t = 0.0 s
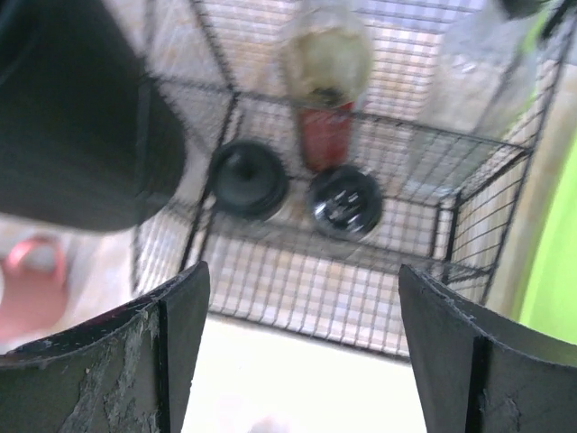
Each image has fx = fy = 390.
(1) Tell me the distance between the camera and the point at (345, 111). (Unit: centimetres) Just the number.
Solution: 24.7
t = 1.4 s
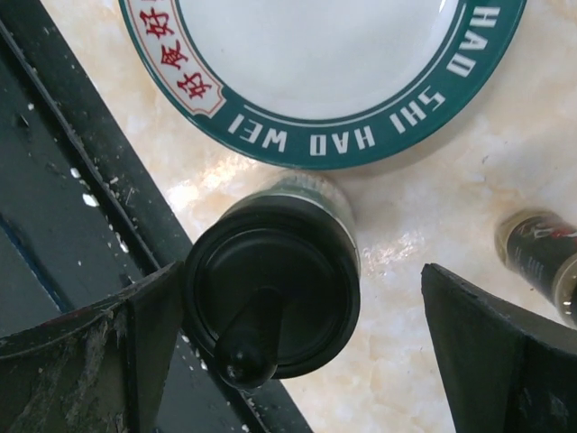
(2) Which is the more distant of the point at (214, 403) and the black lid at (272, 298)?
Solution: point at (214, 403)
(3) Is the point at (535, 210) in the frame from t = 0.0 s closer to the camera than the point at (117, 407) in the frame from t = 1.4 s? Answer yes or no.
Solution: no
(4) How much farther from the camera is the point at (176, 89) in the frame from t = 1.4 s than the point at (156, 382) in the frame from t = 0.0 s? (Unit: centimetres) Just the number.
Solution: 10.6
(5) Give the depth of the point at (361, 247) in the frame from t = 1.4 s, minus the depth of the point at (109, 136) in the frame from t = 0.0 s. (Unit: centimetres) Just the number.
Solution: -6.7
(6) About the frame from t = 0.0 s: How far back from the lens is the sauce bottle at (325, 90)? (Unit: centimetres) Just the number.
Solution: 25.0
